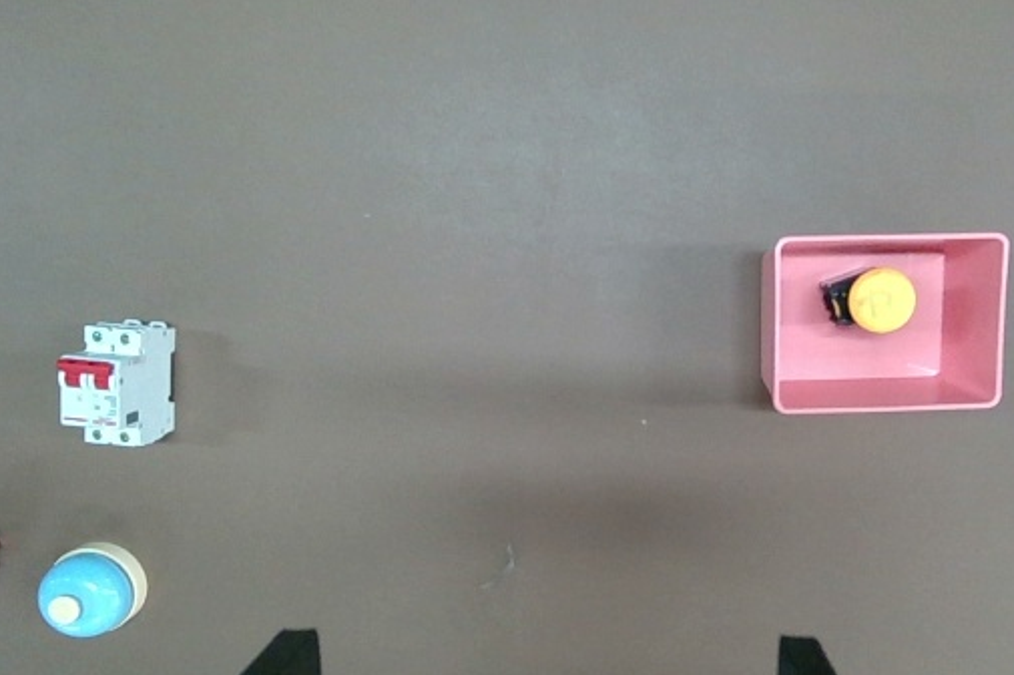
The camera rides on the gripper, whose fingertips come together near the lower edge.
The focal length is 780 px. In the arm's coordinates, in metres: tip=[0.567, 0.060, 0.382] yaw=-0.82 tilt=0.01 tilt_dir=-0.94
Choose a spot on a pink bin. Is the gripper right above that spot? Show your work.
Pink bin: pixel (888, 392)
Where the gripper would land: (579, 392)
Offset right in the image: about 0.207 m
Offset up in the image: about 0.002 m
Image right, in the arm's axes = (cos(yaw), sin(yaw)) = (cos(-0.82), sin(-0.82)) = (0.682, -0.731)
Image up, in the arm's axes = (-sin(yaw), cos(yaw)) = (0.731, 0.682)
Move = offset right * image right + offset up * image up = 0.207 * (0.682, -0.731) + 0.002 * (0.731, 0.682) = (0.143, -0.150) m
Goal = tip + move = (0.567, 0.060) + (0.143, -0.150) = (0.710, -0.090) m
Distance to move = sqrt(0.143^2 + (-0.150)^2) = 0.207 m
Lined up (within 0.02 m)? 0.207 >= 0.02, so no
